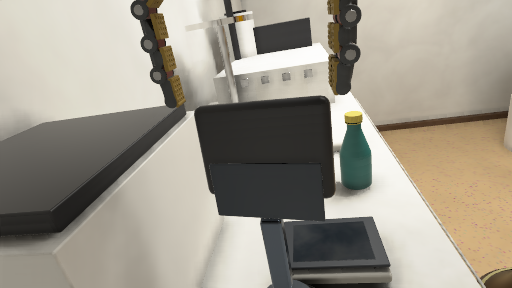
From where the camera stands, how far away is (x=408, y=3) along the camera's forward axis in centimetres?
245.3

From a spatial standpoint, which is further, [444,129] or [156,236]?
[444,129]

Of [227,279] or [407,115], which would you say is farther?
[407,115]

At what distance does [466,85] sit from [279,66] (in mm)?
2355

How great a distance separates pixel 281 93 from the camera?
1.14m

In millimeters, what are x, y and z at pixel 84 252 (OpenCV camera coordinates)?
(-130, 83, 227)

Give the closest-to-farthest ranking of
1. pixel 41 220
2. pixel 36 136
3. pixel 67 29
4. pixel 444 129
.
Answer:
pixel 41 220 → pixel 36 136 → pixel 67 29 → pixel 444 129

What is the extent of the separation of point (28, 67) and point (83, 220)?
0.43 metres

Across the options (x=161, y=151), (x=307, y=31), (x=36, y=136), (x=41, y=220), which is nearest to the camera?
(x=41, y=220)

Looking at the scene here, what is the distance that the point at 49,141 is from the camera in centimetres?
38.9

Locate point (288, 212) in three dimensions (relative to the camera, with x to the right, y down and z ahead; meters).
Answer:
(0.031, 0.065, 0.283)

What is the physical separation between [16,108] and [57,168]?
0.29 m

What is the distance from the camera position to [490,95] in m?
2.66

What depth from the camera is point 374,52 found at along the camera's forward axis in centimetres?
263.6

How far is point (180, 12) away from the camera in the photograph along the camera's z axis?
1227mm

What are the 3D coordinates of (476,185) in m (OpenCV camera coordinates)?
(1.389, 0.262, 1.878)

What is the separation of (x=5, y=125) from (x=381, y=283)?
1.973ft

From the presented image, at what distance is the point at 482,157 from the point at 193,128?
2427mm

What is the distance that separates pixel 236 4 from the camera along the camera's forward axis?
7.902 ft

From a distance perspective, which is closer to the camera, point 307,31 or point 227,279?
point 227,279

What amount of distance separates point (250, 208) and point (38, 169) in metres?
0.21

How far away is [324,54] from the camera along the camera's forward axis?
3.992ft

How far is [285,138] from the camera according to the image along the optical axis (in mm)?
263
